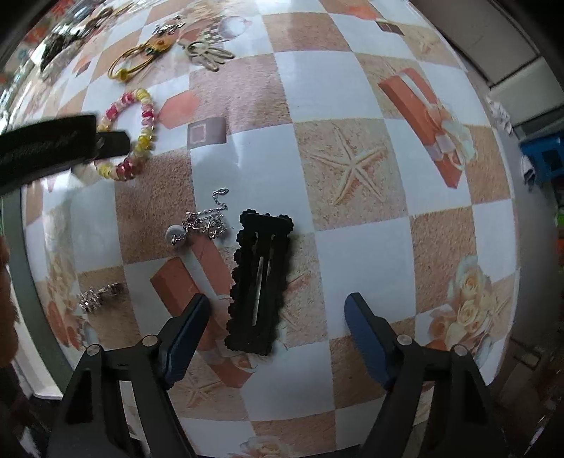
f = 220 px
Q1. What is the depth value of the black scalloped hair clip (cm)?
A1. 10.7 cm.

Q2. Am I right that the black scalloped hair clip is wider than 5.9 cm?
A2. No.

